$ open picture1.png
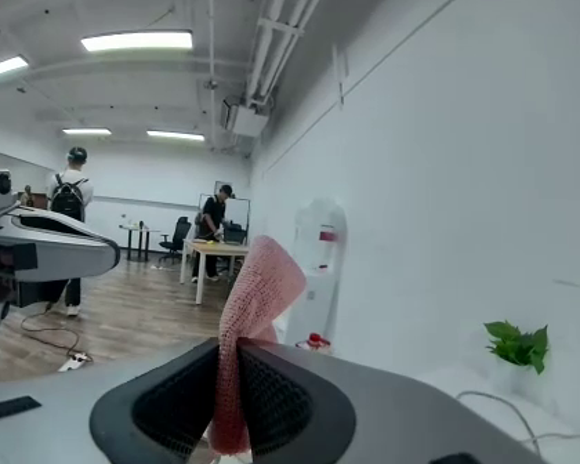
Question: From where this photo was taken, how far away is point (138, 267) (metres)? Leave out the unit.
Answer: 3.30

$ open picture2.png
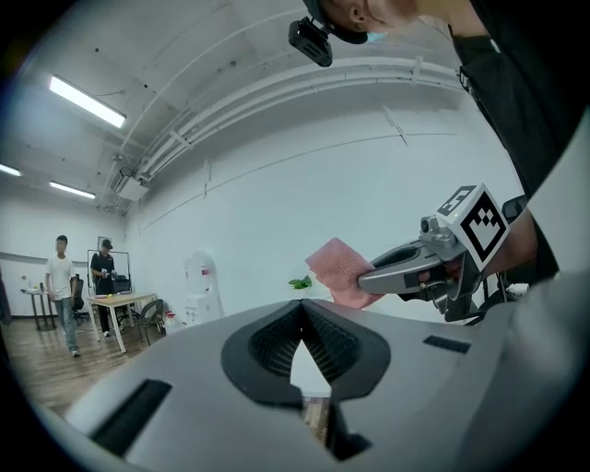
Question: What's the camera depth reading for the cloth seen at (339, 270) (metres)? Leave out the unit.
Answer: 0.18

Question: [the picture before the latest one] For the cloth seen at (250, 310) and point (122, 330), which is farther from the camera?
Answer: point (122, 330)

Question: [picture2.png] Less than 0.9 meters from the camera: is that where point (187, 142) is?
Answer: No

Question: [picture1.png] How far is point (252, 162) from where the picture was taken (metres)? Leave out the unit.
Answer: 5.05

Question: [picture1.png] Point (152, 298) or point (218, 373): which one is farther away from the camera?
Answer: point (152, 298)

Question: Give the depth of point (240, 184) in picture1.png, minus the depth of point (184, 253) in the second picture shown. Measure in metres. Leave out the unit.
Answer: 3.45

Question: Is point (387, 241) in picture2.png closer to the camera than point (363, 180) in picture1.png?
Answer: Yes

